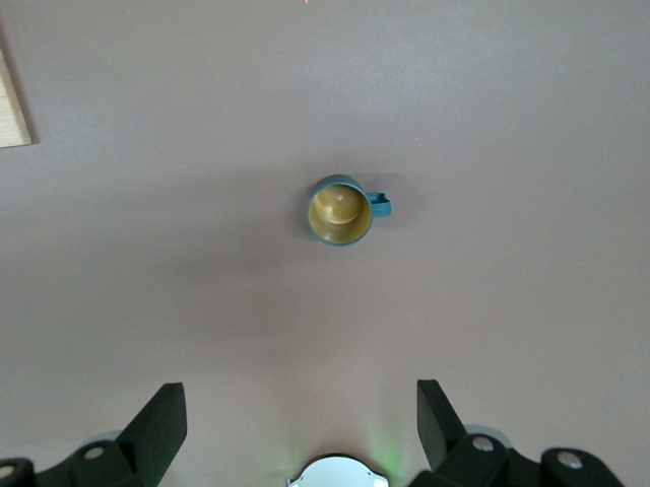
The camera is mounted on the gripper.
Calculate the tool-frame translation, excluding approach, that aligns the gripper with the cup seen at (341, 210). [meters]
The in-plane displacement from the gripper axis to the cup seen at (341, 210) amounts to 0.035 meters right and 0.062 meters up.

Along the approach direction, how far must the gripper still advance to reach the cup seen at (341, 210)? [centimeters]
Ignoring sideways offset, the cup seen at (341, 210) is ahead of the fingertips along the gripper's pointing direction by 41.7 centimeters.

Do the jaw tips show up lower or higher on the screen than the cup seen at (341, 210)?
In the photo, the jaw tips appear lower than the cup seen at (341, 210).

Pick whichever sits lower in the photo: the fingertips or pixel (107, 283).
In the photo, the fingertips appear lower than pixel (107, 283).

